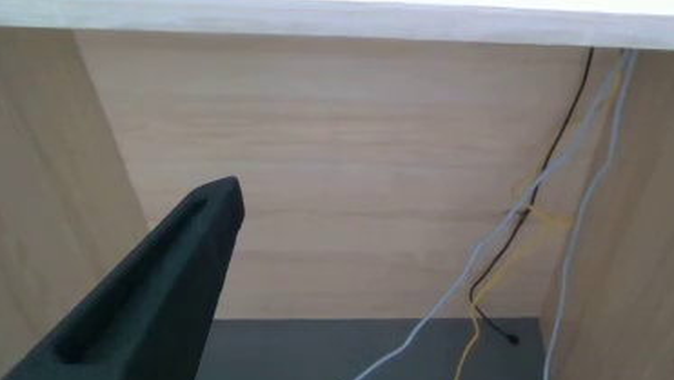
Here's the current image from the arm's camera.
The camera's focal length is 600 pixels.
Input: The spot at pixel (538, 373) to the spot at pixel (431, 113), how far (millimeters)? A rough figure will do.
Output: 592 mm
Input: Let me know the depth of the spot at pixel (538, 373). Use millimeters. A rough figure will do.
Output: 1128 mm
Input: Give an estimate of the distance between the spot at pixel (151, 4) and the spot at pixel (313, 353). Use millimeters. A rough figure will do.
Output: 988 mm
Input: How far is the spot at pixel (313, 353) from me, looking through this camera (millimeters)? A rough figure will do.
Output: 1185 mm
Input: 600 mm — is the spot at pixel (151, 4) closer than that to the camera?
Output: yes
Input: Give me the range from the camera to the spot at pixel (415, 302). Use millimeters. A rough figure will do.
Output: 1203 mm
